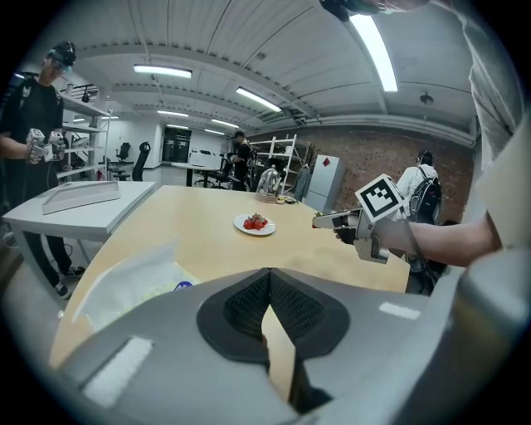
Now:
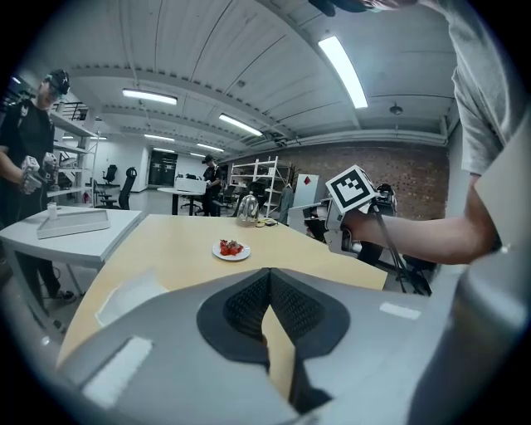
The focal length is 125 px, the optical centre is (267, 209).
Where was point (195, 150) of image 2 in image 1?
[209, 126]
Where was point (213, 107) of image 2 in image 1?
[230, 80]
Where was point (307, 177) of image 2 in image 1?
[326, 158]
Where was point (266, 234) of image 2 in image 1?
[287, 212]
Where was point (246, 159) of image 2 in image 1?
[262, 137]
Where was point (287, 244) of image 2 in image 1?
[310, 223]
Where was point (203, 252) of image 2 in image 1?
[223, 225]
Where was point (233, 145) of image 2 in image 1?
[249, 122]
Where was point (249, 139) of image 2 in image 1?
[267, 116]
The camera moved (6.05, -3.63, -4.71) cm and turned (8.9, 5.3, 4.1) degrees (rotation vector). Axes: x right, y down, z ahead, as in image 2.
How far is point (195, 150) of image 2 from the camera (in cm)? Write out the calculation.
Same point in image 1: (209, 126)
Lens distortion: too large to triangulate
Depth by eye ≈ 489.0 cm
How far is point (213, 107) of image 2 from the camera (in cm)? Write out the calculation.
Same point in image 1: (230, 80)
Lens distortion: too large to triangulate
Depth by eye ≈ 245.2 cm
